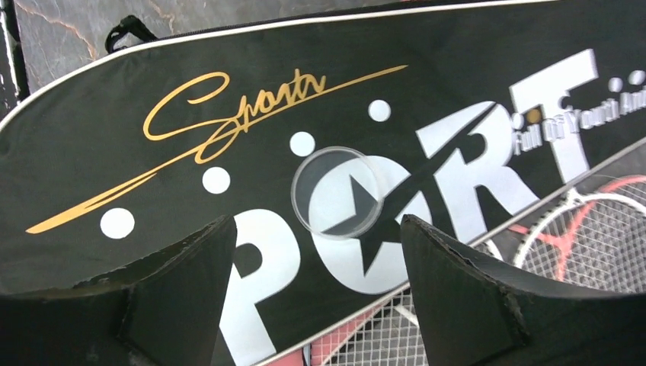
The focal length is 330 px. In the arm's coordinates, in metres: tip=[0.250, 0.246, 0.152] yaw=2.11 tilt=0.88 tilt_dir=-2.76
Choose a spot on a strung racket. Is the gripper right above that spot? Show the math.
Strung racket: at (582, 248)
Going straight down, the gripper lands at: (295, 204)
Offset right in the image ≈ 0.295 m
Offset up in the image ≈ -0.052 m
Image right, in the arm's axes = (cos(yaw), sin(yaw)) = (cos(2.11), sin(2.11)) = (-0.513, 0.858)
Image up, in the arm's axes = (-sin(yaw), cos(yaw)) = (-0.858, -0.513)
Move = offset right * image right + offset up * image up = 0.295 * (-0.513, 0.858) + (-0.052) * (-0.858, -0.513) = (-0.107, 0.280) m
New position = tip + move = (0.250, 0.246) + (-0.107, 0.280) = (0.143, 0.526) m
Distance to move = sqrt((-0.107)^2 + 0.280^2) = 0.300 m
Lined up (within 0.02 m)? 0.300 >= 0.02, so no
